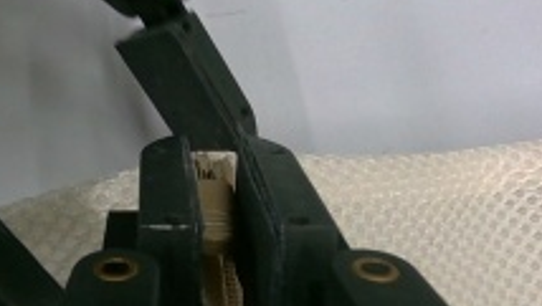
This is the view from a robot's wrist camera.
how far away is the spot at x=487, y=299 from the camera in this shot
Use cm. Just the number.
16.4

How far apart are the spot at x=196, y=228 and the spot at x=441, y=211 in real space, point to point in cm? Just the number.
10.6

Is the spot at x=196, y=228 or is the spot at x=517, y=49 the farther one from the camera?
spot at x=517, y=49

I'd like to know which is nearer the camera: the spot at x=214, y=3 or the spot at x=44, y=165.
spot at x=44, y=165

